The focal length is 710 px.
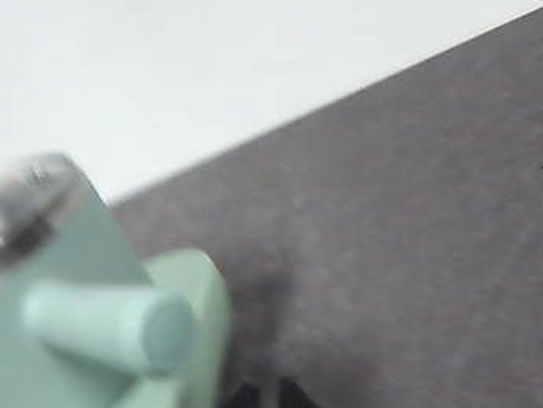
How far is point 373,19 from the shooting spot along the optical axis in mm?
689

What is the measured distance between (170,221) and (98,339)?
1.347 feet

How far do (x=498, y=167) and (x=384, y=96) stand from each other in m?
0.23

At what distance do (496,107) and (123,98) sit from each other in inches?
15.25

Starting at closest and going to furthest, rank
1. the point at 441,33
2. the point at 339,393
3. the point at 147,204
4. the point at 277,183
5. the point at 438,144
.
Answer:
the point at 339,393 → the point at 438,144 → the point at 277,183 → the point at 441,33 → the point at 147,204

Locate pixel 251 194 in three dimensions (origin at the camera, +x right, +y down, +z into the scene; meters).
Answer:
(-0.018, -0.008, 0.622)

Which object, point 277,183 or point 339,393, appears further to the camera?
point 277,183

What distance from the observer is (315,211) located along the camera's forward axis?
530mm

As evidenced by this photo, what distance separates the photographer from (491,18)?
0.68 m

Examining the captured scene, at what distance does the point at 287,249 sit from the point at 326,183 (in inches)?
3.46

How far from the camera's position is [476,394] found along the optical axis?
302 mm

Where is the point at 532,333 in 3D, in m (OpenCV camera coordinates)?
(0.117, 0.058, 0.317)

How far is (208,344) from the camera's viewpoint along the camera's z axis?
0.36 meters

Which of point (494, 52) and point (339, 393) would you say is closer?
point (339, 393)

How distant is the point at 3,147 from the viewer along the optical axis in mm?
784

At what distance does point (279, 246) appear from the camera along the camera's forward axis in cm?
50.9

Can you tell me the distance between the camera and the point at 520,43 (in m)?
0.62

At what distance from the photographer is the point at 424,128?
0.57 m

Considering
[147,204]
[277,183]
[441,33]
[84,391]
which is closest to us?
[84,391]

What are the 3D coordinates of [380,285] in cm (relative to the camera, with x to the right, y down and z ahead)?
(6.2, 4.7, 40.6)

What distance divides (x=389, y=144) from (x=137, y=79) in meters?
0.30

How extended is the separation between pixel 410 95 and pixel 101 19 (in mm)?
312
